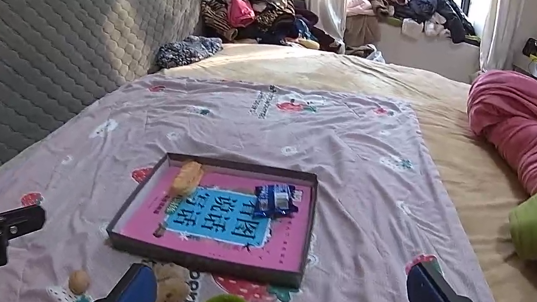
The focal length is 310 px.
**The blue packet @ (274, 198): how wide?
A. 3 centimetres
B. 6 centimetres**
B

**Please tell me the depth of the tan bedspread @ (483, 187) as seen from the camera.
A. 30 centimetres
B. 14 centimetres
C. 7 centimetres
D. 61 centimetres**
D

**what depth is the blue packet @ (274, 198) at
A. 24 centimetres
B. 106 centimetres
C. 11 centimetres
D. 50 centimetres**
D

